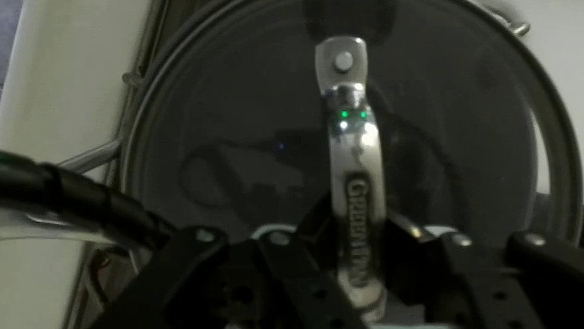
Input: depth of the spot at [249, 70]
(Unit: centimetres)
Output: 18.7
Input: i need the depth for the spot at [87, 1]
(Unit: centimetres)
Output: 29.0
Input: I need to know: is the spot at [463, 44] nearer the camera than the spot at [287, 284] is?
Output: no
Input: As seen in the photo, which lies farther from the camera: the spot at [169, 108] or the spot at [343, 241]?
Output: spot at [169, 108]
